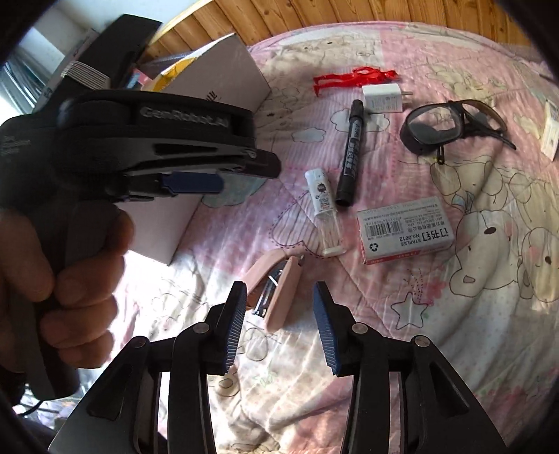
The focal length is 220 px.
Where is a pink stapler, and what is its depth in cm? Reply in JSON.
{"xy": [272, 278], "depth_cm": 15.5}
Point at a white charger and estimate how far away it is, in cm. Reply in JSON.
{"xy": [383, 98], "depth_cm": 17.7}
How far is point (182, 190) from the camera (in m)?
0.163
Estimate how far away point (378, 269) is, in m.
0.143
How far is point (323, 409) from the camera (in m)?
0.113
